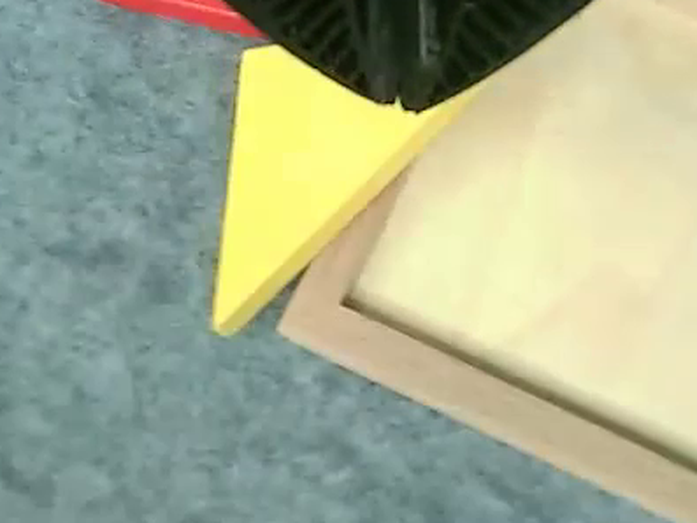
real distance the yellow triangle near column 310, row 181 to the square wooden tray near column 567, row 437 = 7 centimeters
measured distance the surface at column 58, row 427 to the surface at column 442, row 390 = 8 centimeters
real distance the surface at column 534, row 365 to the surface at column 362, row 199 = 5 centimeters
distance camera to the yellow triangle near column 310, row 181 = 16 centimeters
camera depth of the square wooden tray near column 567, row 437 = 16 centimeters
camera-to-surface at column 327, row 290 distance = 17 centimeters
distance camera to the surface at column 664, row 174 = 18 centimeters
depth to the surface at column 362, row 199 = 17 centimeters
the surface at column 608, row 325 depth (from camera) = 17 centimeters
